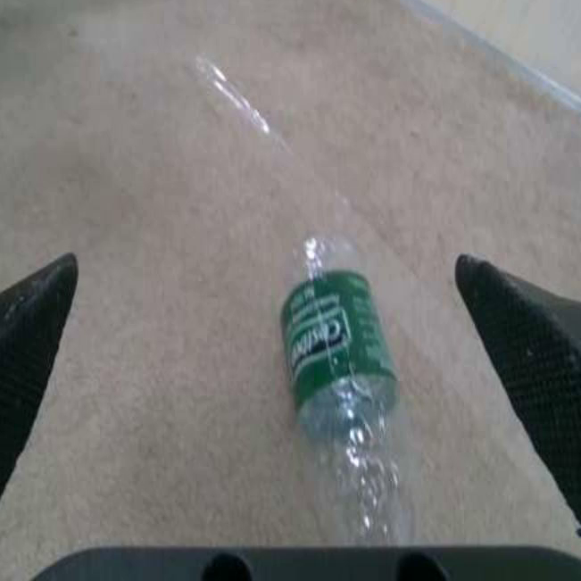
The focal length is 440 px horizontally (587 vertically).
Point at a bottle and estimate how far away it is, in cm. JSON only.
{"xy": [336, 352], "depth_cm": 23.3}
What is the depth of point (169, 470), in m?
0.24
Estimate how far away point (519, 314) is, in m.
0.10
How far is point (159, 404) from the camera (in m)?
0.27
